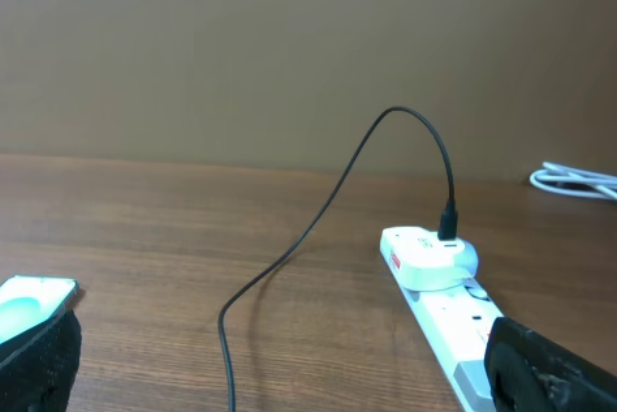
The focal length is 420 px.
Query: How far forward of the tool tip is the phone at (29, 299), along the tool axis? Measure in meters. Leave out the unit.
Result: 0.211
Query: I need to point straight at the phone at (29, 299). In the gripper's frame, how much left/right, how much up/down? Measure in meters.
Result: 0.219 to the left; 0.169 down
